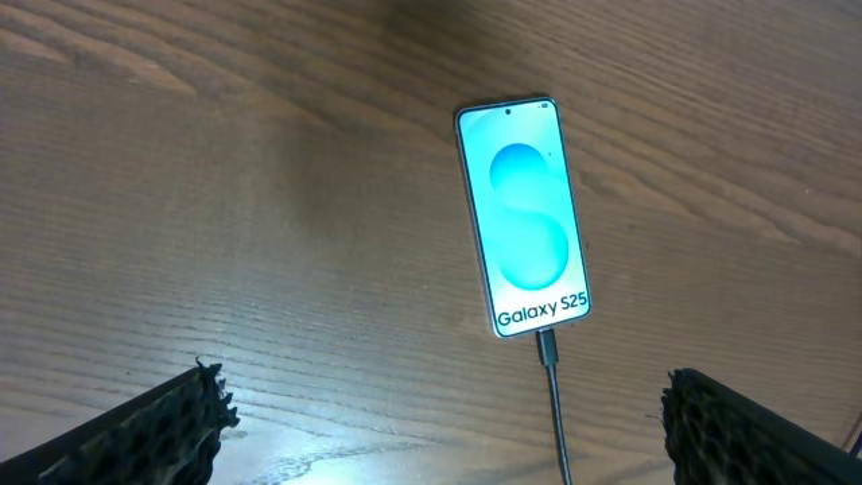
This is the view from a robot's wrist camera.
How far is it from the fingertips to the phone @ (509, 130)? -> The straight-line distance between the gripper tips and the phone @ (509, 130) is 213 mm.
